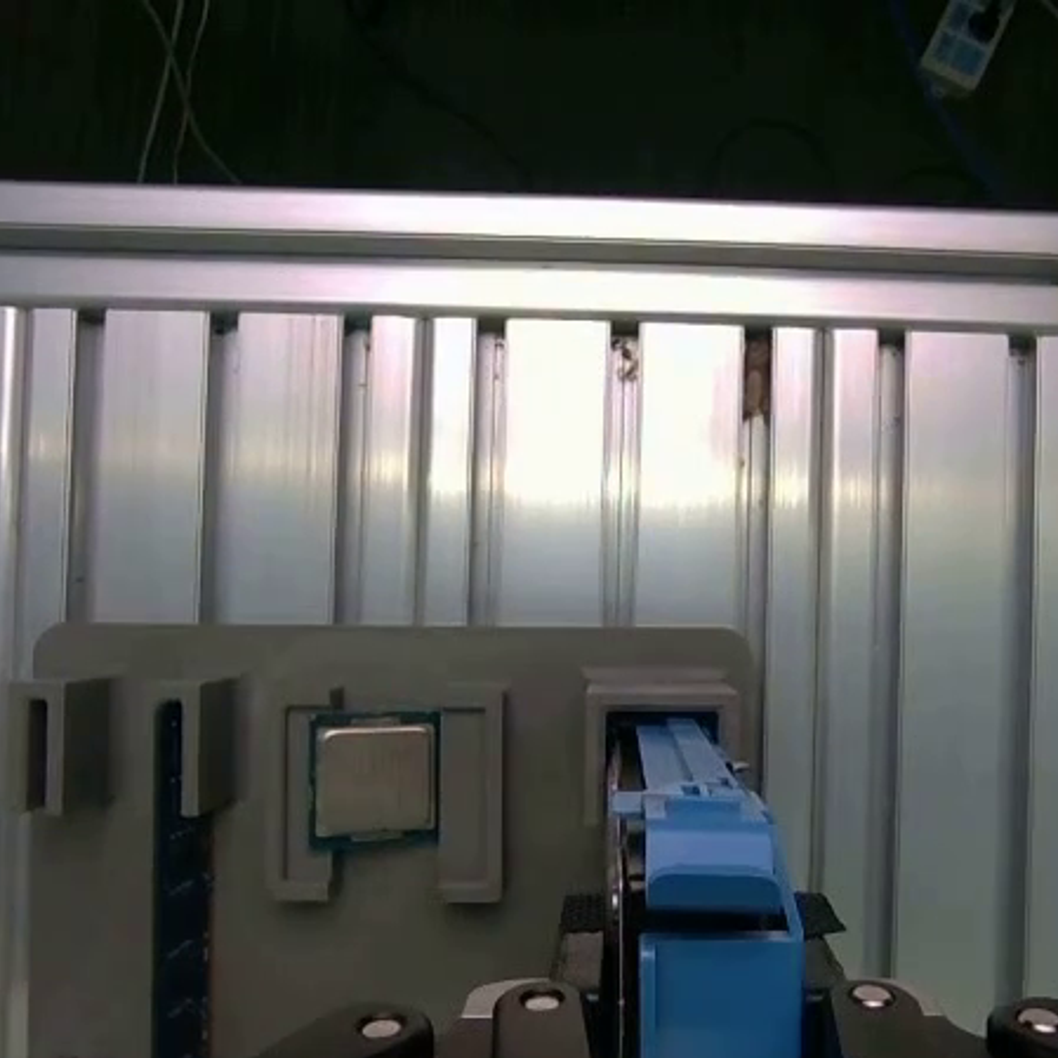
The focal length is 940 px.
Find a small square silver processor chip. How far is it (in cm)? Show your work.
Position in the image: (371, 771)
Edges: (314, 779), (432, 779)
Span in pixels = 432 − 314 = 118 px
Physical span ≈ 3.2 cm
Distance from the camera = focal length × physical span / span in pixels = 940 × 3.2 / 118 = 25.5 cm
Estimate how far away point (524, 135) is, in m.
1.104
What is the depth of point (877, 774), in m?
0.280
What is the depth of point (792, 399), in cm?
28.1
